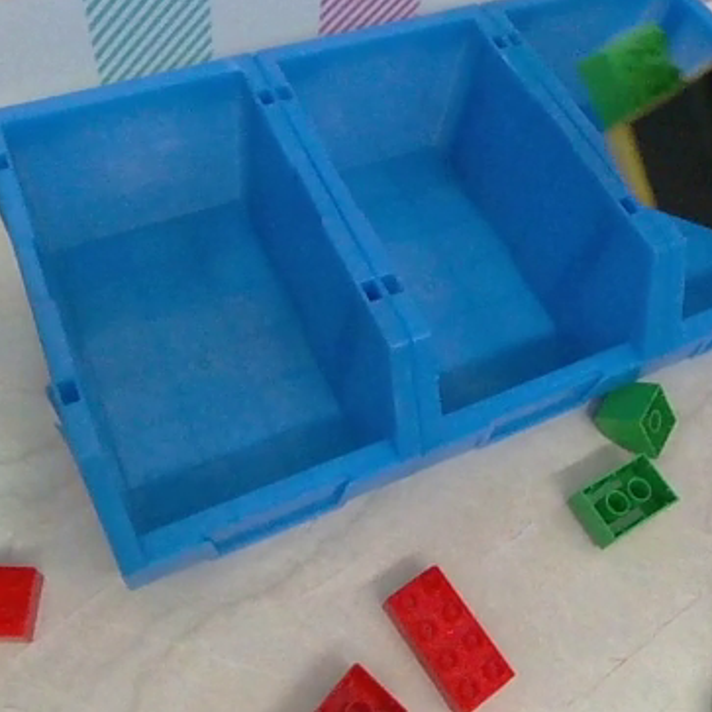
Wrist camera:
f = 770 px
Would the green brick at [624, 77] remain out of reach after the fingertips travel 10 cm straight toward it? (yes/no)
yes
For the red lego at [463, 661] to come in line with the fixed gripper, does it have to move right? (yes/no)
no
is the claw on the left of the green lego at [634, 493]? (yes/no)
yes
In the displayed image, does the green brick at [624, 77] lie down or up relative to the red lego at [463, 661]?
up
